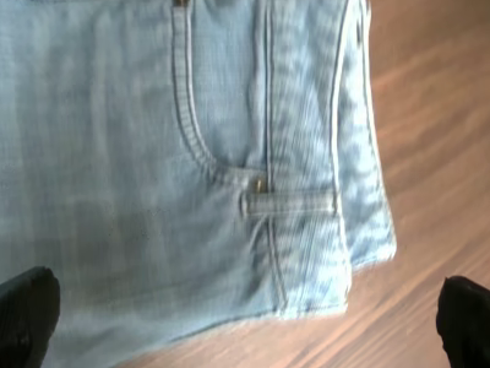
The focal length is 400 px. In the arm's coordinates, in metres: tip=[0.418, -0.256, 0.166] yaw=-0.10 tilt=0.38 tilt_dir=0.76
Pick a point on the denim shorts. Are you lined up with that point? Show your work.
Denim shorts: pixel (118, 129)
Spot straight below the gripper: (182, 158)
Gap right in the picture ≈ -0.039 m
Gap up in the picture ≈ 0.020 m
Picture right, in the arm's axes = (cos(yaw), sin(yaw)) = (cos(-0.10), sin(-0.10)) = (0.995, -0.100)
Picture up, in the arm's axes = (-sin(yaw), cos(yaw)) = (0.100, 0.995)
Move = gap right × picture right + gap up × picture up = -0.039 × (0.995, -0.100) + 0.020 × (0.100, 0.995) = (-0.037, 0.024) m
Goal = tip + move = (0.418, -0.256) + (-0.037, 0.024) = (0.381, -0.232) m
Length of the move = √((-0.037)² + 0.024²) = 0.044 m
Lined up (within 0.02 m)? 0.044 ≥ 0.02, so no
